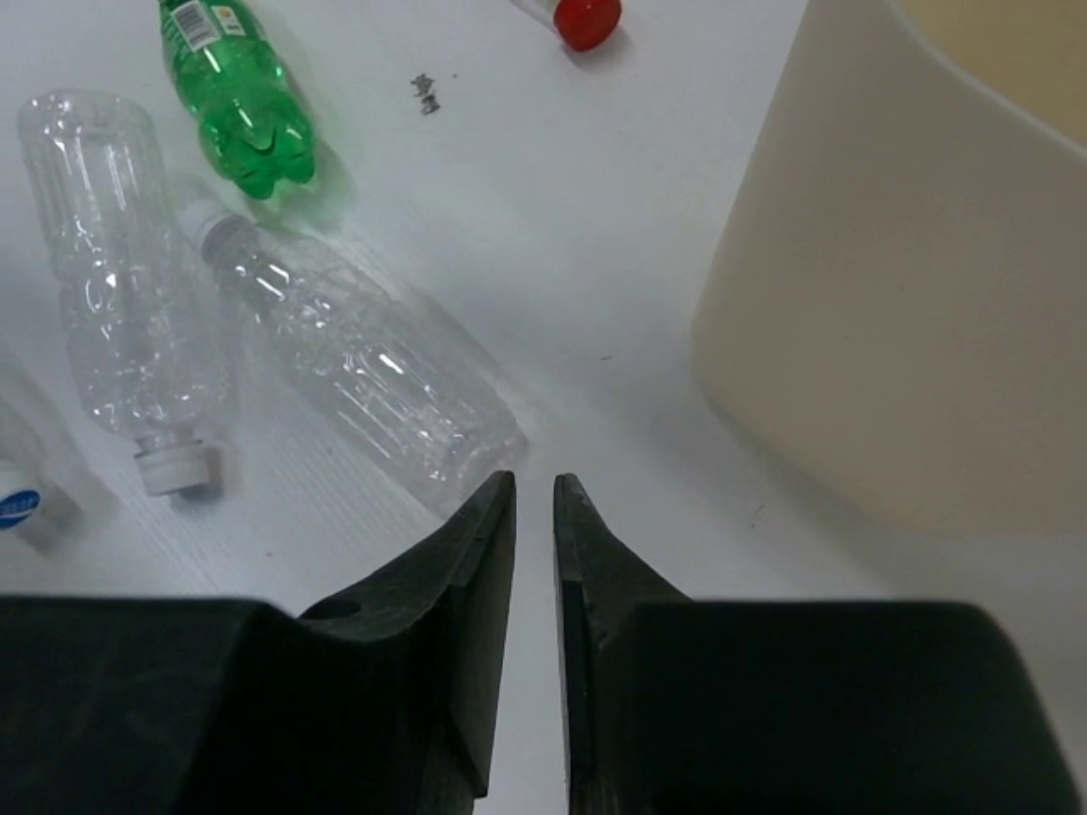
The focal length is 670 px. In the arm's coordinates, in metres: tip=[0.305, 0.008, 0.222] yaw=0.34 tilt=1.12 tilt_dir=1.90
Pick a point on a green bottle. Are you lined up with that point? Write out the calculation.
Green bottle: pixel (228, 75)
Spot straight below the gripper: (544, 535)
Error right in the image ~ -0.175 m
Error up in the image ~ 0.244 m
Image right, in the arm's axes = (cos(yaw), sin(yaw)) = (cos(0.34), sin(0.34)) = (0.943, 0.333)
Image up, in the arm's axes = (-sin(yaw), cos(yaw)) = (-0.333, 0.943)
Move = error right * image right + error up * image up = -0.175 * (0.943, 0.333) + 0.244 * (-0.333, 0.943) = (-0.246, 0.172) m
Target = tip + move = (0.305, 0.008) + (-0.246, 0.172) = (0.059, 0.180) m
Length of the move = sqrt((-0.246)**2 + 0.172**2) = 0.300 m
Lined up (within 0.02 m)? 0.300 >= 0.02, so no
